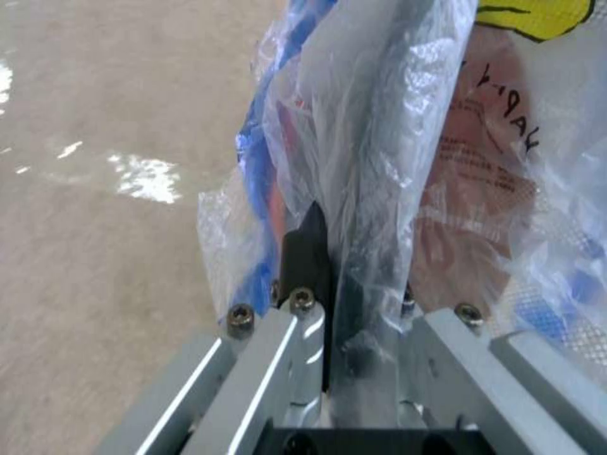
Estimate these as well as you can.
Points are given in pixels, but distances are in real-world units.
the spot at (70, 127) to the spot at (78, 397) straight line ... 268 millimeters.
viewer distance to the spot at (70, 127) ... 396 millimeters.
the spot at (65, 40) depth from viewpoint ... 392 millimeters.
